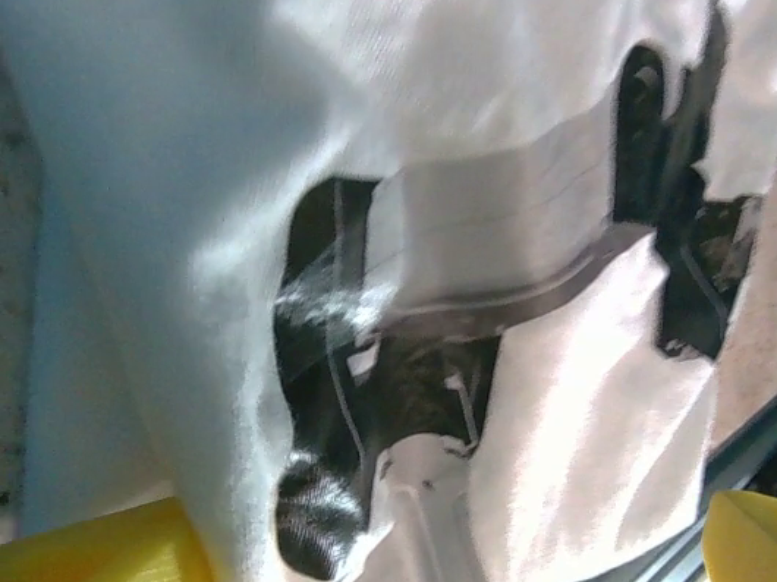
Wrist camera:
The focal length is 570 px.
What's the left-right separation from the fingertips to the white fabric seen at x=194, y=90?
Left: 4.0 centimeters
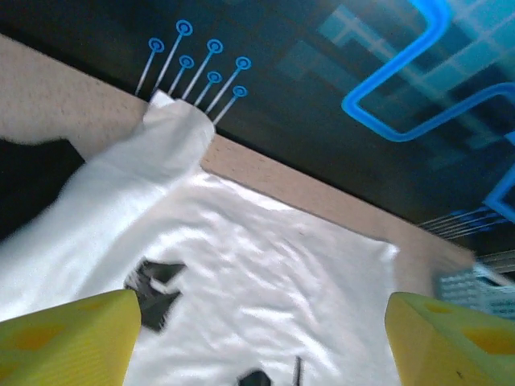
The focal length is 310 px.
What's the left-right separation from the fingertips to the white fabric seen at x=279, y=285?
Right: 2.4 centimeters
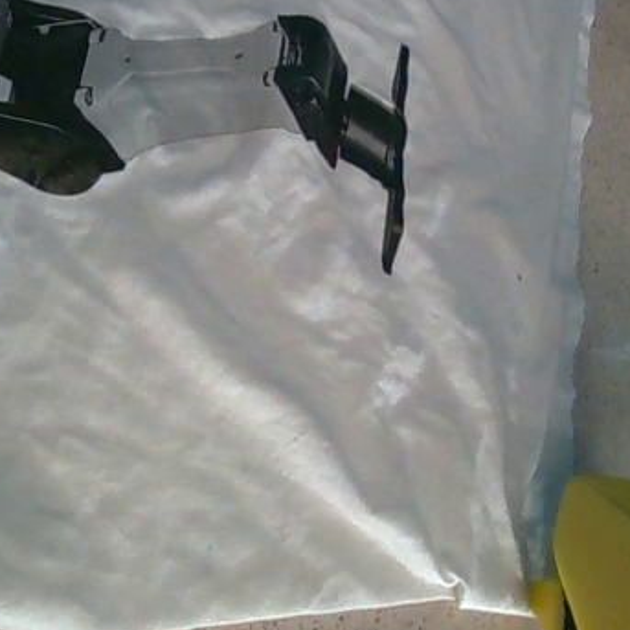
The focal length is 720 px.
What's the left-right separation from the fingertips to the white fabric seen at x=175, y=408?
Left: 2.5 centimeters
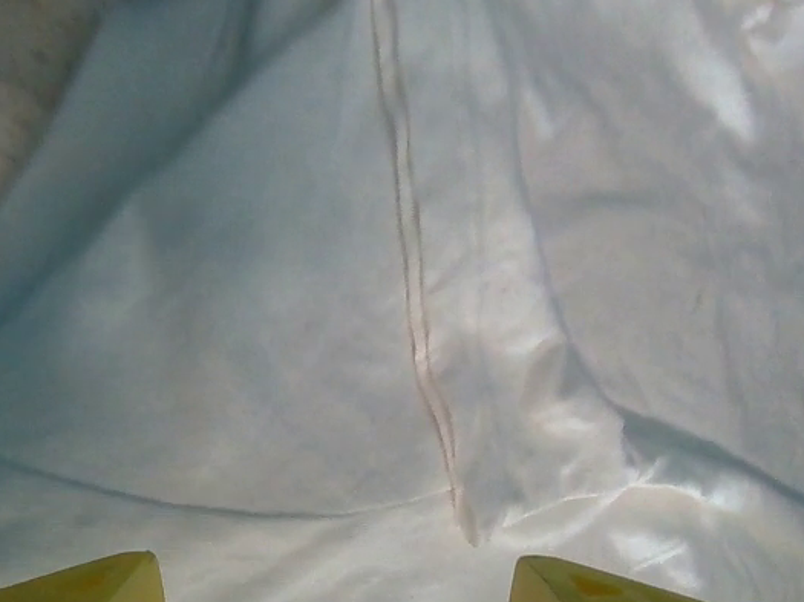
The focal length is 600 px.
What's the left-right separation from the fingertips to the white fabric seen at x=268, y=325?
Left: 1.8 centimeters
